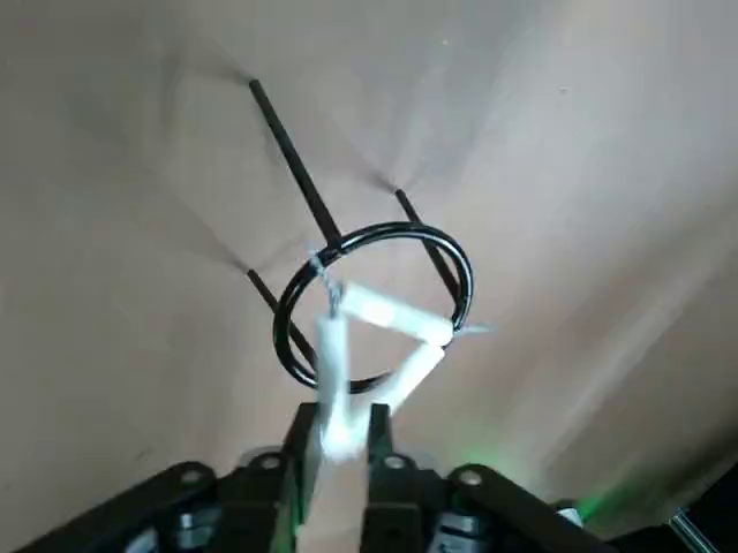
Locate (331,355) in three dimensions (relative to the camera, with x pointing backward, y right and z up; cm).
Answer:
(-15.6, -1.4, -2.5)

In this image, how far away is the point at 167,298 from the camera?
27.7 cm

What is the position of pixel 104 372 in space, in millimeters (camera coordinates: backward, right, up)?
(-290, -174, -59)

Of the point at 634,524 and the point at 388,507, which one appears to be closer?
the point at 388,507

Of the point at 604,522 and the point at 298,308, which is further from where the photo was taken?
the point at 604,522

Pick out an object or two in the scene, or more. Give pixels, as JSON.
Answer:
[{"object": "clay triangle", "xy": [382, 334]}]

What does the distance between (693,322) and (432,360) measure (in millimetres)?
534

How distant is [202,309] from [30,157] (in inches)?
4.82

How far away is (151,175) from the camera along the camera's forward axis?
0.232 meters

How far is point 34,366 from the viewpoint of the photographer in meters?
0.270

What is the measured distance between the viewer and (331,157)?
0.262m

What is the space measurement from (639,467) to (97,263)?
943 millimetres

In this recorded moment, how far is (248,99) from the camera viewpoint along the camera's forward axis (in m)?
0.227

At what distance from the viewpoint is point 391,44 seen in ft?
0.777

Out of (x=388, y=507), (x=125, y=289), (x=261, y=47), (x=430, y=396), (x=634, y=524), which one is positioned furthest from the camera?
(x=634, y=524)

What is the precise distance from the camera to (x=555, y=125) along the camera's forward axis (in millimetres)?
306

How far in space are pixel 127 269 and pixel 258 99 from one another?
0.123 metres

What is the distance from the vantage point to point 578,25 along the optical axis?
0.886ft
